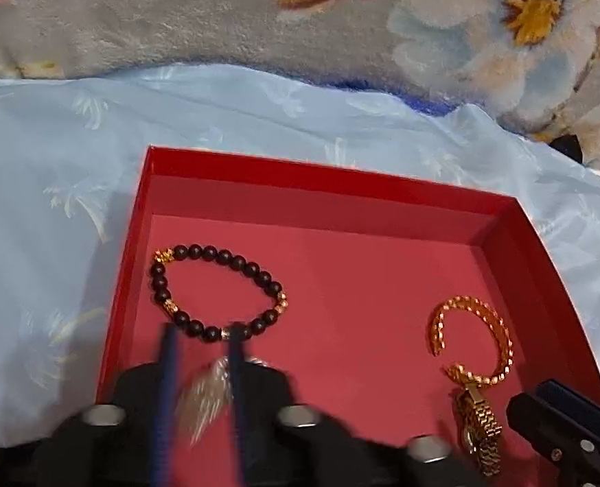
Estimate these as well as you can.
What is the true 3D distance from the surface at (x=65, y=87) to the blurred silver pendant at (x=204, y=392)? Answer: 26.2 centimetres
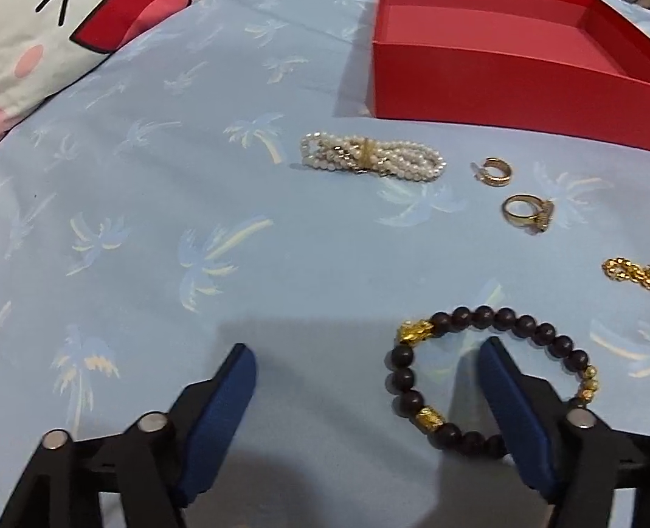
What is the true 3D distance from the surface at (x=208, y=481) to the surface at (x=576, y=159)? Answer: 22.2 centimetres
